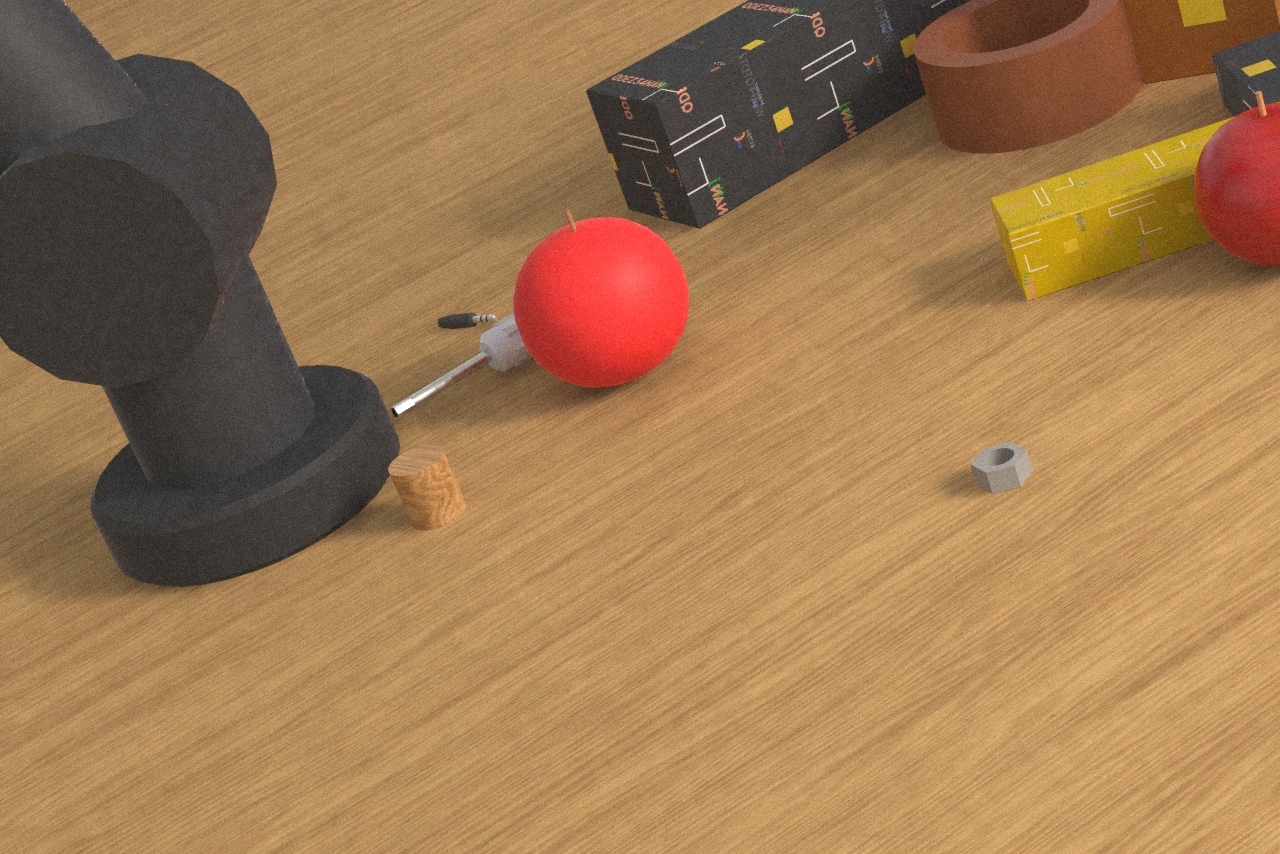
**Question:** How far away from the viewer does the surface at <638, 283> sit? No need to be exact. Tell me briefly.
**Answer:** 110 cm.

**Question:** How far away from the viewer does the nut at <1001, 467> sit? No need to be exact. Tell me briefly.
**Answer:** 94 cm.

**Question:** How far away from the viewer does the cylinder at <427, 487> sit? No need to be exact. Tell me briefly.
**Answer:** 106 cm.

